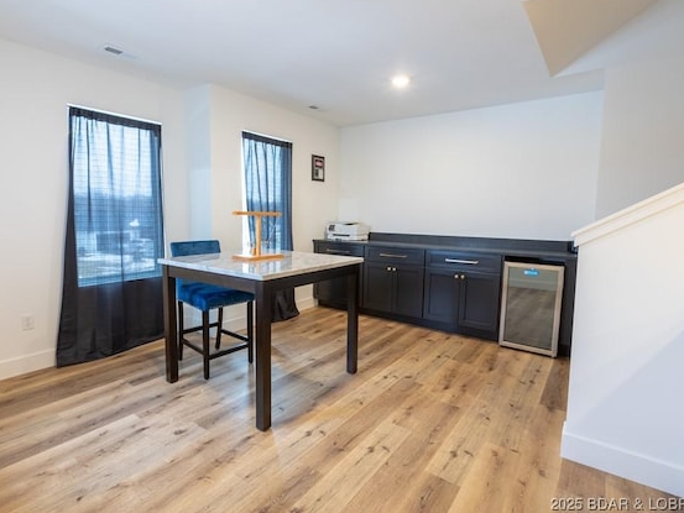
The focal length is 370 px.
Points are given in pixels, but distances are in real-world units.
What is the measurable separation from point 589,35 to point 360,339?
2.92 metres

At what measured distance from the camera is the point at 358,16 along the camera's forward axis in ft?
7.04

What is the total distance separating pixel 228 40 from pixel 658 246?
104 inches

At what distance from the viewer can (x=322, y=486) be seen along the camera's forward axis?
1.65m

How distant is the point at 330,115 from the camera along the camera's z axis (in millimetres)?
4363

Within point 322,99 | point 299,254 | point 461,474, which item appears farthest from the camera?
point 322,99

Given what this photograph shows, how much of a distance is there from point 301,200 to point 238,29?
235 centimetres

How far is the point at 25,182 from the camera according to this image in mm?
2566

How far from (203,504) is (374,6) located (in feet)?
8.37

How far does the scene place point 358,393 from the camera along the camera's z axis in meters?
2.50

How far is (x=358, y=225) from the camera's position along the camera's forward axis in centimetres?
454

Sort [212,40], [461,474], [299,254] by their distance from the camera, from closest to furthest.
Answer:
[461,474], [212,40], [299,254]

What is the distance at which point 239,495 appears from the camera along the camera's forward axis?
5.18 ft

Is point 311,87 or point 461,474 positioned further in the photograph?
point 311,87

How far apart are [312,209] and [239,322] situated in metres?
1.69

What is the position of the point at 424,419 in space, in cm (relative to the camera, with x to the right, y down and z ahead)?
(48, 95, 220)

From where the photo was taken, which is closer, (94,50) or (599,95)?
(94,50)

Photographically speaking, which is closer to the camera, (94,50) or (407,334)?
(94,50)

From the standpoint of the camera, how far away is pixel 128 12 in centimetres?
210

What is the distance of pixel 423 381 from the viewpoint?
8.87 feet

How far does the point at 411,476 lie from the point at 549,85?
10.8 feet

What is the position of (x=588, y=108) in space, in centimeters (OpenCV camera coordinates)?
(224, -135, 347)

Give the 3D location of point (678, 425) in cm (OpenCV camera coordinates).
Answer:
(144, 73, 164)
